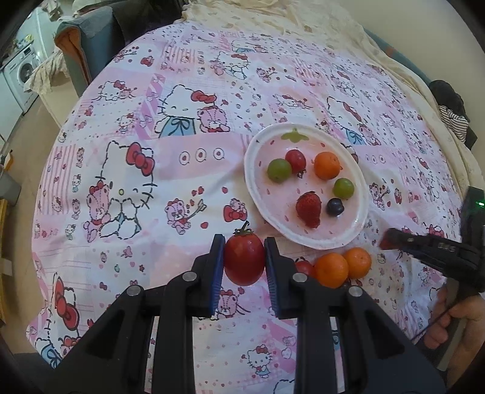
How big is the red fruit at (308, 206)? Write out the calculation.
Actual span ≈ 4.4 cm
Opposite edges: (307, 226), (309, 191)
Span in the image = √((309 - 307)² + (226 - 191)²) = 35 px
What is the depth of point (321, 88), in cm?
36.5
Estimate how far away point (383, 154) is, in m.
0.297
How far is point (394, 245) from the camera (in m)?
0.179
